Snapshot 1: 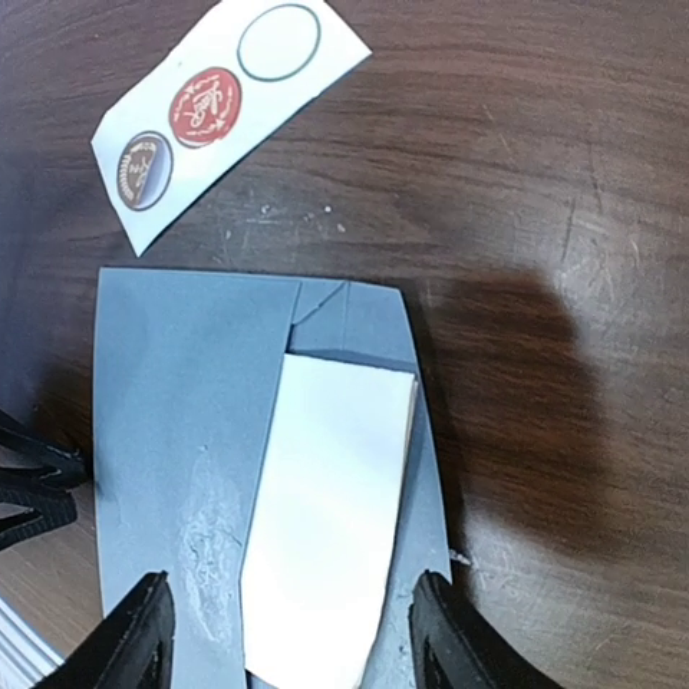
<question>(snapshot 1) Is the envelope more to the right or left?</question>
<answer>left</answer>
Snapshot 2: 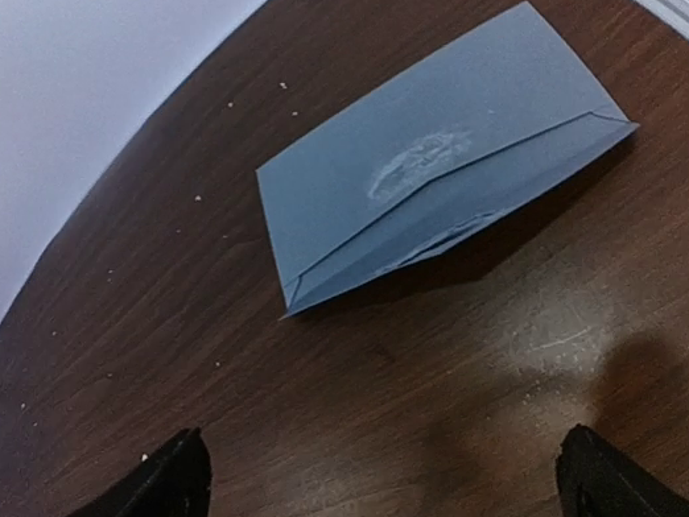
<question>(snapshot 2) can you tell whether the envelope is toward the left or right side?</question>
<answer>right</answer>
